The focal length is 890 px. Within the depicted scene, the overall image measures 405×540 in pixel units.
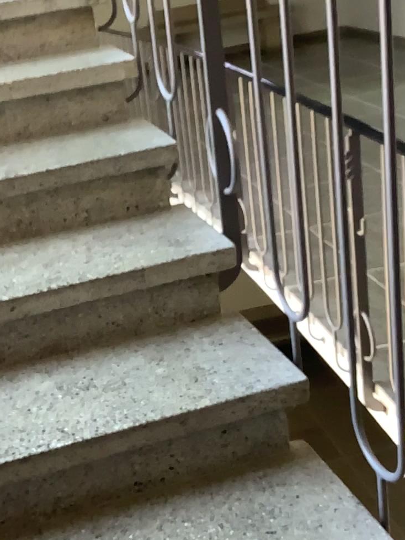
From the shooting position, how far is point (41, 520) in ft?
5.02

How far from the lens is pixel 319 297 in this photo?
3317 mm

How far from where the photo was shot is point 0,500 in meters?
1.49

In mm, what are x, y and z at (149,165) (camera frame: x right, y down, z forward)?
(-122, -242, 2038)

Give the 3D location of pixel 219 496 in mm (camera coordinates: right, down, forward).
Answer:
(29, 394, 1565)

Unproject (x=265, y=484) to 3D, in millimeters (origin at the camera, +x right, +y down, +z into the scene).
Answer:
(110, 378, 1592)

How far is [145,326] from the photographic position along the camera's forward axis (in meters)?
1.82

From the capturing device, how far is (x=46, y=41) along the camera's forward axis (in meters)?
2.41

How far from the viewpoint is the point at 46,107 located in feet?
7.20

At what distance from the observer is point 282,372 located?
163cm

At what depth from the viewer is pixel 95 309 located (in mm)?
1761

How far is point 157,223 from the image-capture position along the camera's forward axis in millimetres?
2022
